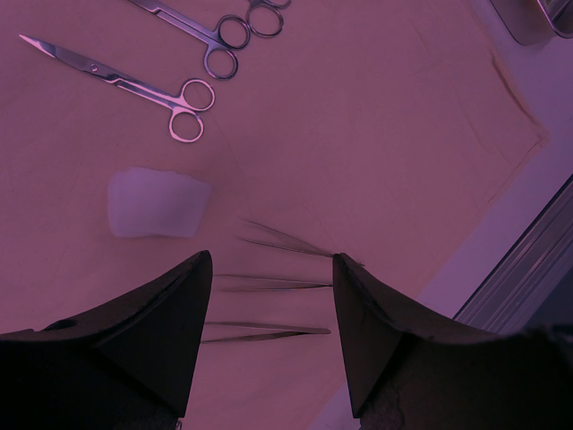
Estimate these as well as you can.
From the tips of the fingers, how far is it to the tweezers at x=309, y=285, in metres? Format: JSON {"estimate_m": 0.19}
